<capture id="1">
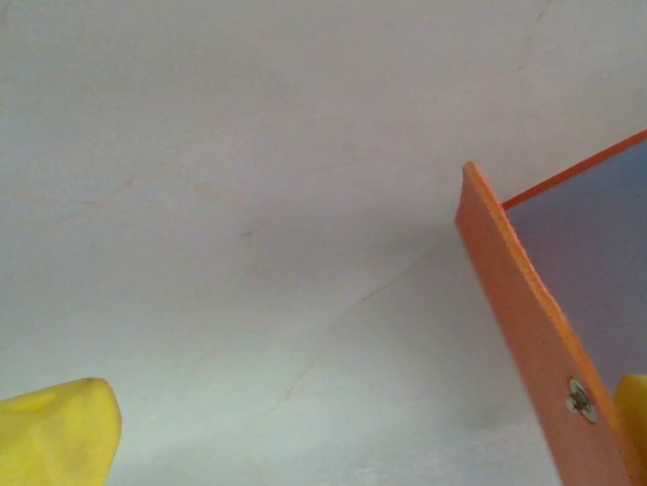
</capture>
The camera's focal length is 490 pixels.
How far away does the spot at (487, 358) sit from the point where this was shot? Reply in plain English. That's 7.0 inches.
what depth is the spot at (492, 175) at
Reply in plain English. Looks like 6.9 inches.
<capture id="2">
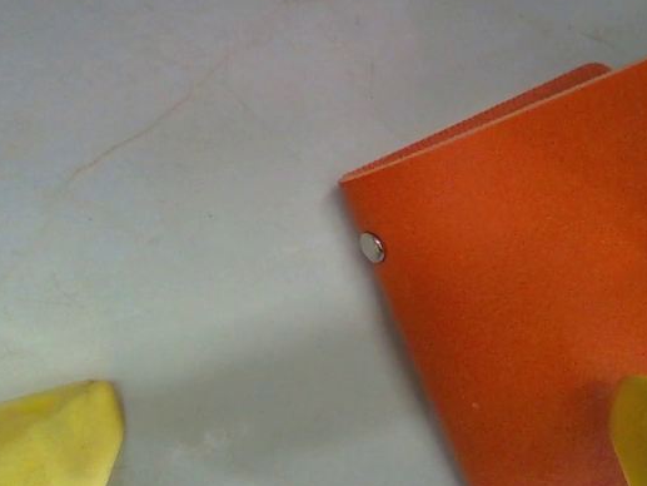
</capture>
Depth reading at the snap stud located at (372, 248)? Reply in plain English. 3.7 inches or so.
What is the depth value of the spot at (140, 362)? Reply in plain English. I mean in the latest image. It's 3.9 inches away.
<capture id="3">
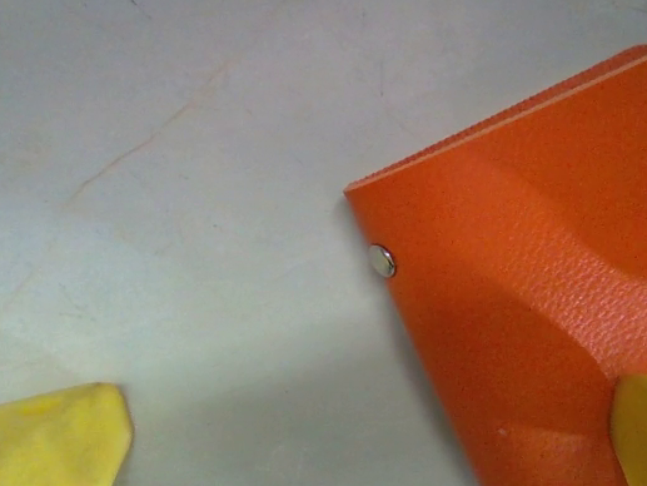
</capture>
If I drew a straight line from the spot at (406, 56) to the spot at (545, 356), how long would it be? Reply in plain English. The distance is about 2.3 inches.
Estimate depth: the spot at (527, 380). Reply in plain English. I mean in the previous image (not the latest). Its depth is about 3.8 inches.
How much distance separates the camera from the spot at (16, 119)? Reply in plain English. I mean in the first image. Close to 6.4 inches.
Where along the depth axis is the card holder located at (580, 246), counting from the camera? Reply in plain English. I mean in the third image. Close to 3.2 inches.
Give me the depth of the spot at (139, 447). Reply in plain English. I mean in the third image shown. 3.9 inches from the camera.
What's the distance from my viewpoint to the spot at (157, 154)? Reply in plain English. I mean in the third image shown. Roughly 3.6 inches.
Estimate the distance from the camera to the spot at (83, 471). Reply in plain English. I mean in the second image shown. About 3.5 inches from the camera.
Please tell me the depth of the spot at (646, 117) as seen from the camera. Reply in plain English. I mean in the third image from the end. Looks like 7.1 inches.
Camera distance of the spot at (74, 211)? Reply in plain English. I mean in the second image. Maybe 3.6 inches.
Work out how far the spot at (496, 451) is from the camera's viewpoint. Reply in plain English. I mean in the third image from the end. Looks like 7.0 inches.
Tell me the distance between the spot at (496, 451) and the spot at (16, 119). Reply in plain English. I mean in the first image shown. Roughly 7.9 inches.
